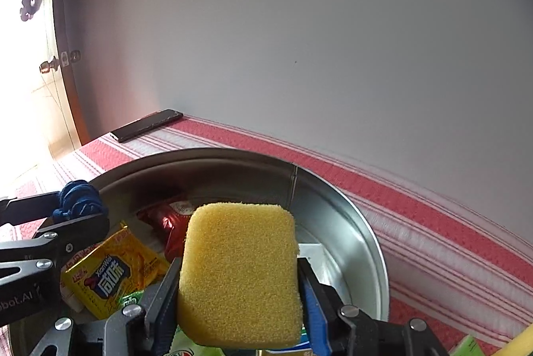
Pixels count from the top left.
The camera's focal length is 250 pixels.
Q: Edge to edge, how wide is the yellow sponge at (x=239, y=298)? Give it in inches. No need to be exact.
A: 2 inches, roughly.
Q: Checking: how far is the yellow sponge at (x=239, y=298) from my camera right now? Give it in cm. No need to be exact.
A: It's roughly 9 centimetres from the lens.
